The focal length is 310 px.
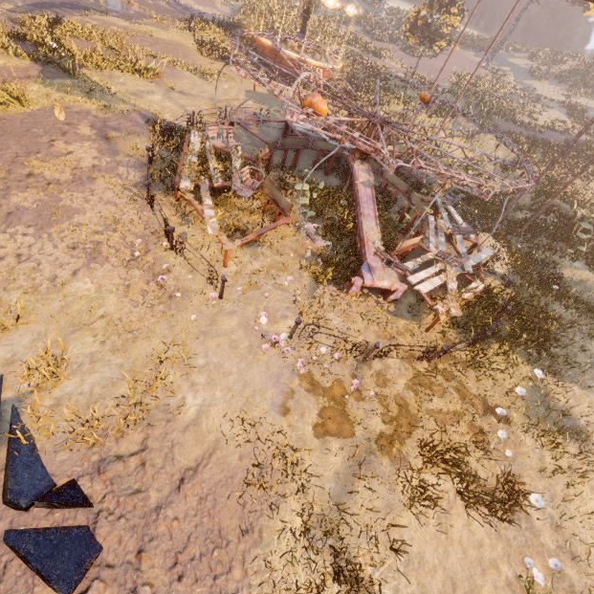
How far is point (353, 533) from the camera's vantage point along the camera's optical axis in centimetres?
533

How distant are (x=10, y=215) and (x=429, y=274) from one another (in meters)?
11.5

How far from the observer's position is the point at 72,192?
8.20 m

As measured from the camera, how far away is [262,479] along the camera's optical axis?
5.55 metres

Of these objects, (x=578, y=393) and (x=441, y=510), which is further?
(x=578, y=393)

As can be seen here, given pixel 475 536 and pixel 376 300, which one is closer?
pixel 475 536

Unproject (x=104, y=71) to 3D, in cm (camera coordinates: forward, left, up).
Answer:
(1401, 887, 1042)

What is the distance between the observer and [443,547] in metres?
5.63

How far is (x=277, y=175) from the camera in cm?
1322

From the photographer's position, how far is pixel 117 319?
6372mm

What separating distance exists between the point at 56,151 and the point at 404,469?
41.5 feet

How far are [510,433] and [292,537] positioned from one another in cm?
591

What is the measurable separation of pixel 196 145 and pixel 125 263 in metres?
5.49

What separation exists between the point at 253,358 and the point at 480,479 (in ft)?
18.6

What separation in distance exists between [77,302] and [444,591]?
8.60 metres

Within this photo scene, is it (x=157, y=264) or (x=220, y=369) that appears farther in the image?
(x=157, y=264)

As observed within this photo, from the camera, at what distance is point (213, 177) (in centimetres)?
958

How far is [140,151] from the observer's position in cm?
1060

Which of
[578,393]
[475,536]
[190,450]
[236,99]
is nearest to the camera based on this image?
[190,450]

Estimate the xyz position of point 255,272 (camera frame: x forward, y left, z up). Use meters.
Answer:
(8.20, 1.10, 0.67)

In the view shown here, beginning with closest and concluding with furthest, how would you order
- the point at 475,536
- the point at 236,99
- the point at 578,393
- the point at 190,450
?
the point at 190,450, the point at 475,536, the point at 578,393, the point at 236,99

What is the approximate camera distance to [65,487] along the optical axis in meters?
4.69

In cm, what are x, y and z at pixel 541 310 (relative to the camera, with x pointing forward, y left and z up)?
(1093, -873, -47)
